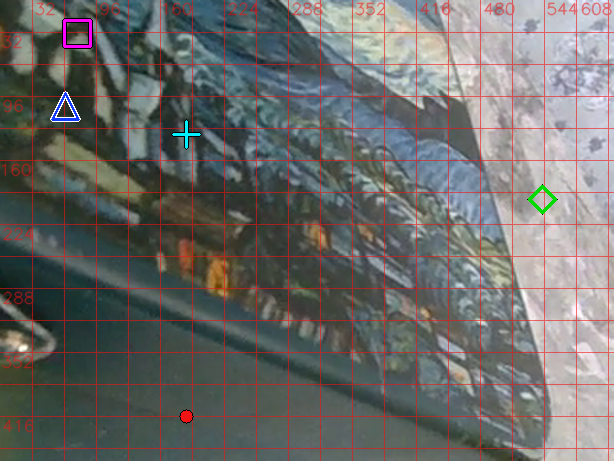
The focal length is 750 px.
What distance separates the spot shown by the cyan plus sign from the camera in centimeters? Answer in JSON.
{"estimate_cm": 7.2}
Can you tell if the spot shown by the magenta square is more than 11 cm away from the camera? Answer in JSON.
{"estimate": false}
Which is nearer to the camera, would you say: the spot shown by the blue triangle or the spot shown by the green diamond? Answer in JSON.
{"estimate": "spot shown by the blue triangle"}
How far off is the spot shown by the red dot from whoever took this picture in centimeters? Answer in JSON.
{"estimate_cm": 7.9}
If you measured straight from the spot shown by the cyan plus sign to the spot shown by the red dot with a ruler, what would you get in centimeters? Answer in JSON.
{"estimate_cm": 3.0}
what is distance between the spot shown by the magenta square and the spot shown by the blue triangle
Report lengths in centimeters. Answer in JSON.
{"estimate_cm": 0.9}
